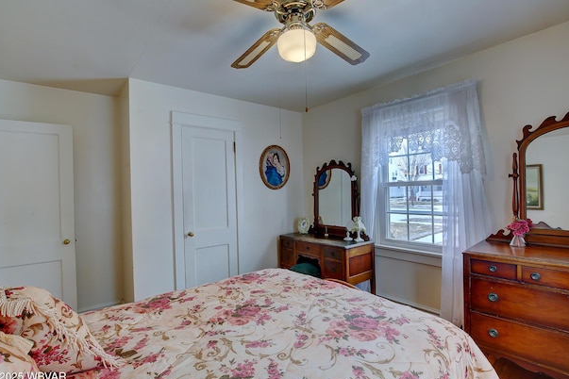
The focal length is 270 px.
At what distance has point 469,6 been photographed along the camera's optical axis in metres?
1.69

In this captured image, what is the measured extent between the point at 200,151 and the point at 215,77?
812 mm

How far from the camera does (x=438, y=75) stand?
2.54 m

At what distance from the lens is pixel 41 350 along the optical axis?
838 millimetres

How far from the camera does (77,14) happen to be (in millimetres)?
1734

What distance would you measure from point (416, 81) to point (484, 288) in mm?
1948

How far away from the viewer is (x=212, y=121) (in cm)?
318

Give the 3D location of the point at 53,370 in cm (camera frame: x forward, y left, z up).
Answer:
(85, 71, -55)

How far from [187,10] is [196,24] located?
5.5 inches

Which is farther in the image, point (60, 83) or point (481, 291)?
point (60, 83)

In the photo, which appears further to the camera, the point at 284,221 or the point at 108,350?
the point at 284,221

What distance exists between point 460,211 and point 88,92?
3.83 metres

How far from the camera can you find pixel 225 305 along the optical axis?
143cm

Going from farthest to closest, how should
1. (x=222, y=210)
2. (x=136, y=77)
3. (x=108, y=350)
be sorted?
1. (x=222, y=210)
2. (x=136, y=77)
3. (x=108, y=350)

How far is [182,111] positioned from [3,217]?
6.00 ft

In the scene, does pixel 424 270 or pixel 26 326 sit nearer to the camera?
pixel 26 326

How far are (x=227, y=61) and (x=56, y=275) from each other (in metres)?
2.55

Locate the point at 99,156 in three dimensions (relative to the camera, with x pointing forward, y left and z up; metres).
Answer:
(3.01, 1.99, 0.36)

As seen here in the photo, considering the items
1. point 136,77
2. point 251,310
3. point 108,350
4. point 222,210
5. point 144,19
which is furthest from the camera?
point 222,210

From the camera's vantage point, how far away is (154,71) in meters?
2.53

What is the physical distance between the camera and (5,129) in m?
2.48

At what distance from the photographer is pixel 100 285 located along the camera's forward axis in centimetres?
295

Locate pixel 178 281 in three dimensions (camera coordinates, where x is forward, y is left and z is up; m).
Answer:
(2.88, 1.10, -0.97)
